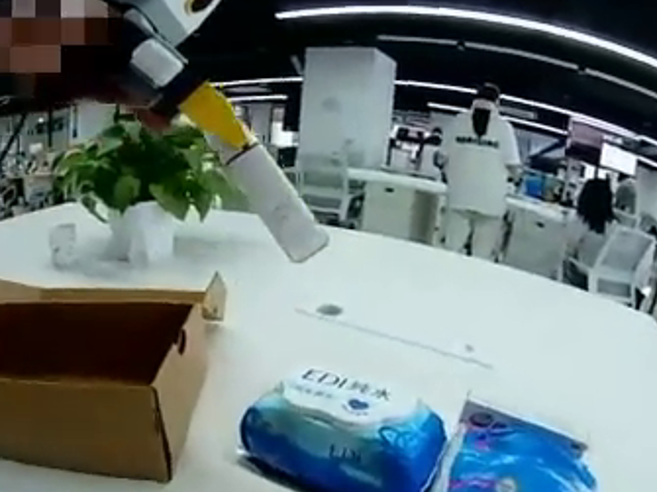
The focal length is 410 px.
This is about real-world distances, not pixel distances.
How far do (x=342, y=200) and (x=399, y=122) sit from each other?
3563 mm

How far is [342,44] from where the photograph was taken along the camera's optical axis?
5632 mm

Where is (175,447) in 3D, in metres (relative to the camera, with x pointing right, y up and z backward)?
(-0.119, -0.151, -0.276)

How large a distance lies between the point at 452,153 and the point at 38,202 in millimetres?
5136

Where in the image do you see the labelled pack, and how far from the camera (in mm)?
(340, 434), 262 mm

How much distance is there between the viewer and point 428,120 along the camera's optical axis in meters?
6.435

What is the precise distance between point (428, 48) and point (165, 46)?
238.16 inches

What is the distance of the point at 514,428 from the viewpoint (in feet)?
0.893

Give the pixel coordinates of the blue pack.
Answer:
(510, 485)

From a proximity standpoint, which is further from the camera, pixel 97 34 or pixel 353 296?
pixel 353 296

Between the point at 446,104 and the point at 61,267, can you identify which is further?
the point at 446,104

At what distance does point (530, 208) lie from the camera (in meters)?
2.928

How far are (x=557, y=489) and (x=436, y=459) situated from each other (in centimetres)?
9.6

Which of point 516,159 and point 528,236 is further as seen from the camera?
point 528,236

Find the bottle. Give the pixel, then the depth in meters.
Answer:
(279, 206), 0.260 meters

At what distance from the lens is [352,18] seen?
4865 mm

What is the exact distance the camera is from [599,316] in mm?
761

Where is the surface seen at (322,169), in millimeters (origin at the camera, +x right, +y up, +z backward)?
(-45, 683, -3638)

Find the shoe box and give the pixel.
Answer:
(57, 373)

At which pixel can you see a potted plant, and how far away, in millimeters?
[136, 177], 729 millimeters

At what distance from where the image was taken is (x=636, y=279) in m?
2.348

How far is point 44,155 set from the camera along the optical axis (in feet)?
16.648
